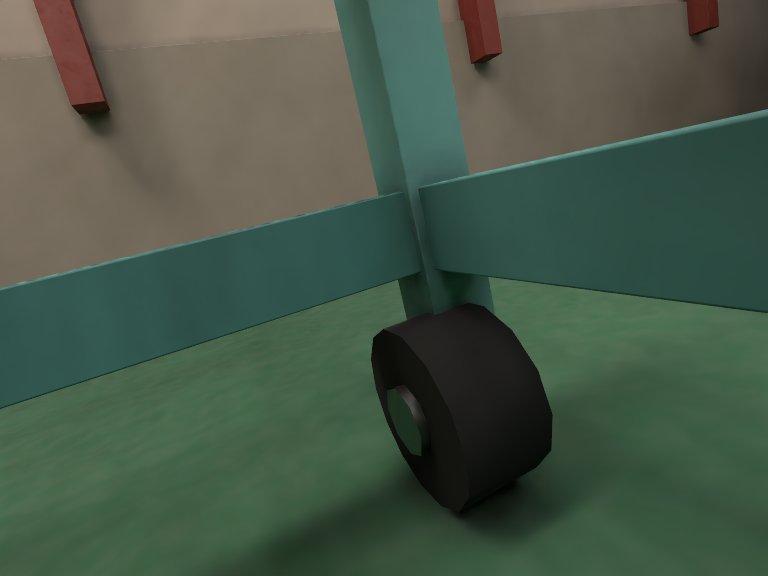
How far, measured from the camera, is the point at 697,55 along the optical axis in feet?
9.331

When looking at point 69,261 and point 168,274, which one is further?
point 69,261

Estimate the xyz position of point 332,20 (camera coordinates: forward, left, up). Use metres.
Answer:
(1.906, 0.223, 1.158)

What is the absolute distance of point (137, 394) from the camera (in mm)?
967

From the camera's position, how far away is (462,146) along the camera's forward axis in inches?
16.58

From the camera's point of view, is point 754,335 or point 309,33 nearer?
point 754,335

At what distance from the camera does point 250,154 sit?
1798 mm

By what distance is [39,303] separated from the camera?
0.307 metres

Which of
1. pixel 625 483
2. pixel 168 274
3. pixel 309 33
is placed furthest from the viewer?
pixel 309 33

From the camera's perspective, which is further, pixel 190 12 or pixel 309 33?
pixel 309 33

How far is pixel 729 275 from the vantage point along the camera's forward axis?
190 mm

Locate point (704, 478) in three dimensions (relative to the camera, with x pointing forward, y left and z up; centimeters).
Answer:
(38.7, -28.2, -16.7)

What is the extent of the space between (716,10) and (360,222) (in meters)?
3.489

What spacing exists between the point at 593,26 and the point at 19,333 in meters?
2.989

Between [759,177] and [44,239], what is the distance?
192.7 centimetres

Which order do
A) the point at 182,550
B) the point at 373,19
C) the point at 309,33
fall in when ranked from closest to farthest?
the point at 373,19 → the point at 182,550 → the point at 309,33

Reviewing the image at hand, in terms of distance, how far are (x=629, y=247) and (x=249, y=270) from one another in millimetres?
273

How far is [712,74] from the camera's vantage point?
2.924 metres

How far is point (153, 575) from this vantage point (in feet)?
1.399

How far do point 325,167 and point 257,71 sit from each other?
0.455 meters

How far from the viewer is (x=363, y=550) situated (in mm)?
397

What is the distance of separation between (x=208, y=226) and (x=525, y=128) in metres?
1.682

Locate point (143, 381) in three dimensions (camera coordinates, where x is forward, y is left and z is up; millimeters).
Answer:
(1051, 574, -223)
